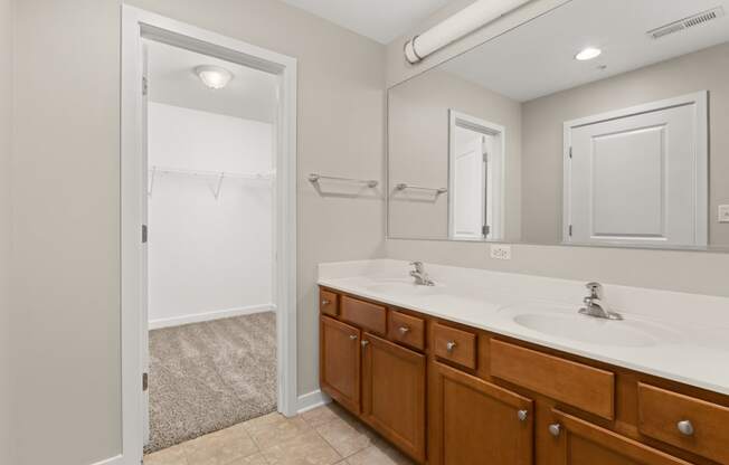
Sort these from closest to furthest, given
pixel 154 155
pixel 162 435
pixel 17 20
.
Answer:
1. pixel 17 20
2. pixel 162 435
3. pixel 154 155

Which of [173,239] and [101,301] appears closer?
[101,301]

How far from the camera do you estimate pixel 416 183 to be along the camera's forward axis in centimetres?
234

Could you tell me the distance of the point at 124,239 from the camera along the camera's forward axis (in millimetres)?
1540

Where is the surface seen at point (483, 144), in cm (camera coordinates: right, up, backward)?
(69, 51, -193)

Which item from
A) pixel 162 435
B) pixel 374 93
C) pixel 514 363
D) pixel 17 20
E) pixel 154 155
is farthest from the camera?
pixel 154 155

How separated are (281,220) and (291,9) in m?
1.31

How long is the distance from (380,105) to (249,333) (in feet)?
8.55

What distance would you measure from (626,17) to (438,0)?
1.05m

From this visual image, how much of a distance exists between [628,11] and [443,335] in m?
1.52

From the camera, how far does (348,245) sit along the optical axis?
2287 mm

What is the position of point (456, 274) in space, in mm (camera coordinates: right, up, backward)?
(548, -249, -1975)

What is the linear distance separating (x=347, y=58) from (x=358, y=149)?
62 centimetres

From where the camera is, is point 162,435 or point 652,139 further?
point 162,435

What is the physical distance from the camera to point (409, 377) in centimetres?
151

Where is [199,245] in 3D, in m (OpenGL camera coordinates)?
(-1.94, -0.15, -3.90)

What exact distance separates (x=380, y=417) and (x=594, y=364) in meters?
1.09

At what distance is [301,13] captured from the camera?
209 cm

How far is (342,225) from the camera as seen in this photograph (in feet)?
7.43

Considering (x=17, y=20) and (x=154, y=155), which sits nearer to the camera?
(x=17, y=20)

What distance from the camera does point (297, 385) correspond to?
6.80 ft

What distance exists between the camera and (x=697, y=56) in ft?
3.92

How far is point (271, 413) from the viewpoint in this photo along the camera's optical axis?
205 centimetres
